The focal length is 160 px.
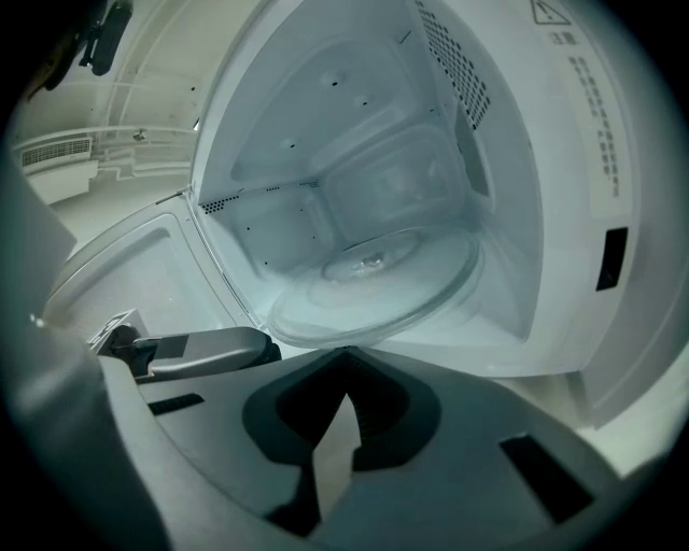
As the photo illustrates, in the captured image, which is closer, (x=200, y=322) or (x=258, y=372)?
(x=258, y=372)

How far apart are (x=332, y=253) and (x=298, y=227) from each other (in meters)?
0.091

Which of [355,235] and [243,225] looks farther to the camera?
[355,235]

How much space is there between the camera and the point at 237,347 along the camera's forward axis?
8.2 centimetres

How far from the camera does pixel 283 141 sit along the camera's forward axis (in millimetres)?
171

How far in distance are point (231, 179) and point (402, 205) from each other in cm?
27.4

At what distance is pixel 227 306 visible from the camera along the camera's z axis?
195mm

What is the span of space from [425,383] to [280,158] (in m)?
0.296

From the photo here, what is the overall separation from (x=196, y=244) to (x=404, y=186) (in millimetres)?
336

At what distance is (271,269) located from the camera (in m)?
0.258

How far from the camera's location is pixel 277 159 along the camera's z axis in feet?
0.670

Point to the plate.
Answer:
(371, 283)

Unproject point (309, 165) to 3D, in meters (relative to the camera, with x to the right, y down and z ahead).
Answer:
(-0.067, -0.196, 0.266)

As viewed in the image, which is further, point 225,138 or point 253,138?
point 253,138

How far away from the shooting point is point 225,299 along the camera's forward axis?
0.194 m

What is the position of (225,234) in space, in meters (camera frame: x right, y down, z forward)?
(-0.168, -0.052, 0.194)

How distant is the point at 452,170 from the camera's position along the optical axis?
19.8cm

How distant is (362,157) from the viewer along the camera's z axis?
27.2cm
